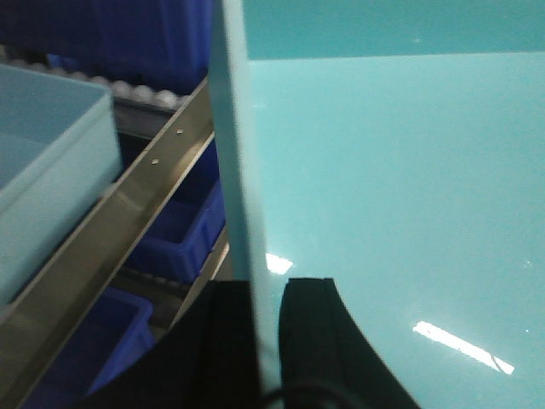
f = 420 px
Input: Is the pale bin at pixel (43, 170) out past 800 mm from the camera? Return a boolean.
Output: False
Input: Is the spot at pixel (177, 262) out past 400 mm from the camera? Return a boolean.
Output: True
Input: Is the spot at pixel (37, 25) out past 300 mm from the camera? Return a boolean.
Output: True
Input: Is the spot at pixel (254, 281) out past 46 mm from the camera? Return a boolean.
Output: True
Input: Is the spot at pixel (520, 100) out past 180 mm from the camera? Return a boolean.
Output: True
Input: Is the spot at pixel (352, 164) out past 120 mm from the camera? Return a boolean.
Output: True
